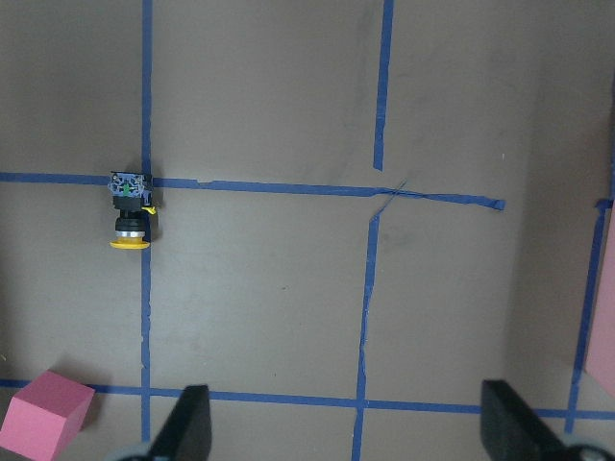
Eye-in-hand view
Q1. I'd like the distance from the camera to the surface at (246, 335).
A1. 494 mm

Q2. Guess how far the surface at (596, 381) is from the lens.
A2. 495 mm

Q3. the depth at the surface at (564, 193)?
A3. 465 mm

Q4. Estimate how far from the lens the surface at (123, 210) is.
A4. 451 mm

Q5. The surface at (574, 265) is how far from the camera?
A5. 477 mm

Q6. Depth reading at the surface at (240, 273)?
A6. 483 mm

